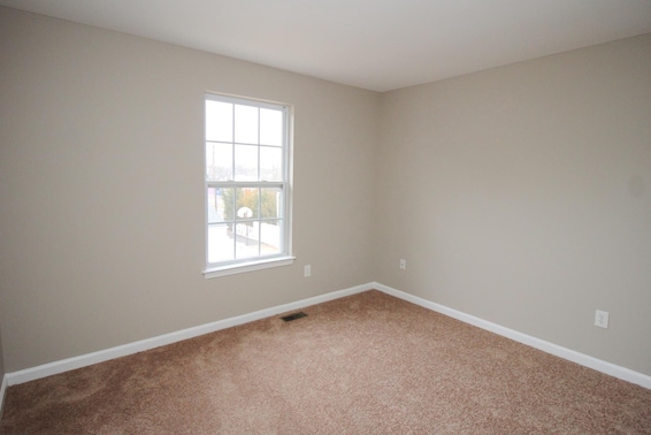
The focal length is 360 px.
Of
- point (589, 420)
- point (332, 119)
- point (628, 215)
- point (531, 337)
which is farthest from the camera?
point (332, 119)

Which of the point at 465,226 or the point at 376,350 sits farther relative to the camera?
the point at 465,226

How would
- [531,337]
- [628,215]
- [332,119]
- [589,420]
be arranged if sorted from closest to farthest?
[589,420], [628,215], [531,337], [332,119]

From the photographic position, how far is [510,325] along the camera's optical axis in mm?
3281

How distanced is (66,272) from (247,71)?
214 cm

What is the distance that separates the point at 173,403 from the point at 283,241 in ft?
6.06

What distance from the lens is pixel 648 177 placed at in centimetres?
250

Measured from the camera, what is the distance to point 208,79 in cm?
297

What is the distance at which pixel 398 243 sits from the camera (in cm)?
422

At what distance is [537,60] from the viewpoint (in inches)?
116

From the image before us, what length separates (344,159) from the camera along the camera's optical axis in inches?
159

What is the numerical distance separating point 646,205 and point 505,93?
1.35 metres

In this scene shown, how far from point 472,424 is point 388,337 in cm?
113

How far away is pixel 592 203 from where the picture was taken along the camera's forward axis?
274 cm

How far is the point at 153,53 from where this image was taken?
8.78 feet

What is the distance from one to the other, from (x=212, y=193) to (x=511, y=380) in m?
2.75

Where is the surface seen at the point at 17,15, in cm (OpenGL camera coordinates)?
(-190, 125, -217)

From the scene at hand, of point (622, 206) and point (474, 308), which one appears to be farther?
point (474, 308)

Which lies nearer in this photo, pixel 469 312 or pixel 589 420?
pixel 589 420

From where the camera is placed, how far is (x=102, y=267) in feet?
8.53

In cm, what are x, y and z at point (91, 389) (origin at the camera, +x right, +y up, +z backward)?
(-152, -112, -230)

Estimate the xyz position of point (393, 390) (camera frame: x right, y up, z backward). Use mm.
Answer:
(455, -1157, -2421)

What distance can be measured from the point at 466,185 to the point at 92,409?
135 inches
